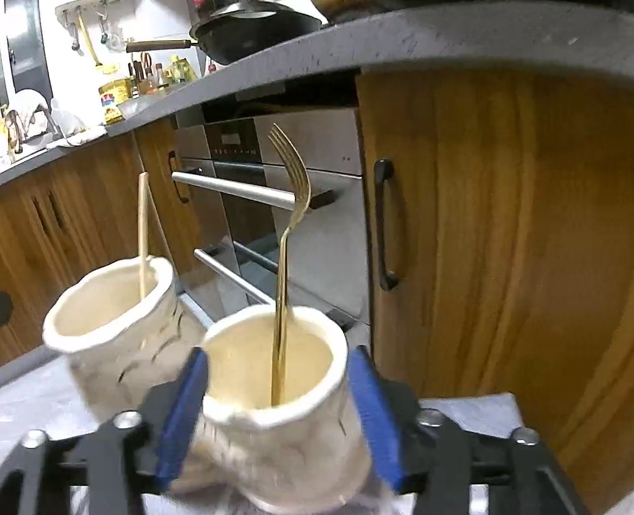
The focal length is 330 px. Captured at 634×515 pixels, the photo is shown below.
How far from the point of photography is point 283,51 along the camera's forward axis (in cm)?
31.7

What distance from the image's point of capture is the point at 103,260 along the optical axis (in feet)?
3.59

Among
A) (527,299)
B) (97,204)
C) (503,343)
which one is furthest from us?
(97,204)

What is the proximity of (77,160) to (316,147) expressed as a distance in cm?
102.0

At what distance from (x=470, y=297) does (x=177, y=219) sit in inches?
36.97

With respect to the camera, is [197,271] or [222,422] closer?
[222,422]

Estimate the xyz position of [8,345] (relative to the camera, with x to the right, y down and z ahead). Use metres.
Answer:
(-1.206, 0.338, 0.859)

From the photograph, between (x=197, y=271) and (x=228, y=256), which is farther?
(x=197, y=271)

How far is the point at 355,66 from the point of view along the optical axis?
27.0cm

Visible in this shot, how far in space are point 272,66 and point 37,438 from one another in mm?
397

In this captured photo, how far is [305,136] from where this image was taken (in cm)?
40.0

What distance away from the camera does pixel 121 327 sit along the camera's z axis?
4.96 inches

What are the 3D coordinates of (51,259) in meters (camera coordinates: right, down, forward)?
(-0.968, -0.005, 0.943)

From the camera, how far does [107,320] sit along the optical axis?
18.0cm

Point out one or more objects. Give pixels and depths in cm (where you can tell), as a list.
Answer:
- shorter pot [302, 455]: 13.3 cm
- gold fork [287, 265]

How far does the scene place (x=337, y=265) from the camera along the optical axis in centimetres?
46.3

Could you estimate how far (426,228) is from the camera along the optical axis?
1.060 feet

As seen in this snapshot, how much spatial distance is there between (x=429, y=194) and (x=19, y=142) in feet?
5.19
